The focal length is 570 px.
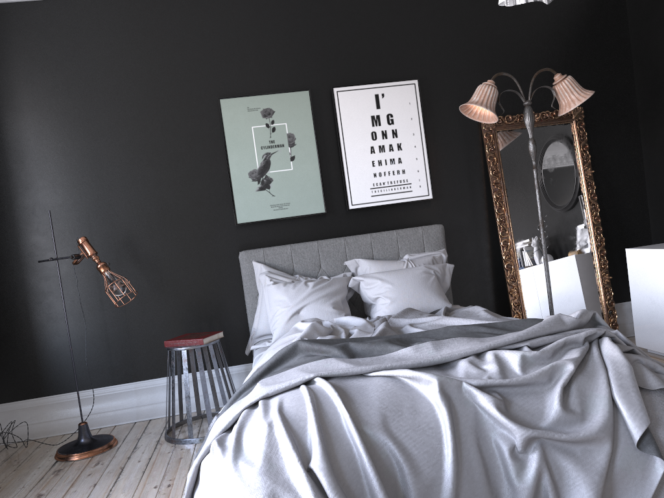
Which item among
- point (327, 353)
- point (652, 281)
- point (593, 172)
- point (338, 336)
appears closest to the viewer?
point (327, 353)

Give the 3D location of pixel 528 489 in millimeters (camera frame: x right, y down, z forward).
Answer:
(764, 891, 2238)

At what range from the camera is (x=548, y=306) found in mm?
5155

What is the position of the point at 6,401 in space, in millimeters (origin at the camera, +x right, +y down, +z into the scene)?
(-2660, 1153, 4693)

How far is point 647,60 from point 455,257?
2.49 m

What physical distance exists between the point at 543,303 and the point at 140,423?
3637 mm

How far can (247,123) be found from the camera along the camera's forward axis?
486cm

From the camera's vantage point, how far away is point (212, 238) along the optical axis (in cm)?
489

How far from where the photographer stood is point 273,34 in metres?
4.92

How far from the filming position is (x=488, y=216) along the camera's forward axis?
5.24 meters

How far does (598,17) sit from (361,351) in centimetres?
432

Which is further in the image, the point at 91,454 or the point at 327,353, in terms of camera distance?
the point at 91,454

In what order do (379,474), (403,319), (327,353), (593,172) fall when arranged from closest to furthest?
(379,474), (327,353), (403,319), (593,172)

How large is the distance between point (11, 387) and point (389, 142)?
12.3 feet

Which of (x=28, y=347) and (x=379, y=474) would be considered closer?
(x=379, y=474)

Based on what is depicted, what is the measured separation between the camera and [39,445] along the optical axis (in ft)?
14.8

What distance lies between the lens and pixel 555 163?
524 centimetres

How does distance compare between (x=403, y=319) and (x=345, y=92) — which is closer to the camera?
(x=403, y=319)

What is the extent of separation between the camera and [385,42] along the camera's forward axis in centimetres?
506

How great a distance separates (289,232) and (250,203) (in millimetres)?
414

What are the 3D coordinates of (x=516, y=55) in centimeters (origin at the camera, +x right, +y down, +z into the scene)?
(168, -187, 523)

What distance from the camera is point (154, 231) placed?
4823 millimetres

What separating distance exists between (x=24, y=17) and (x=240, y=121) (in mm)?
1894
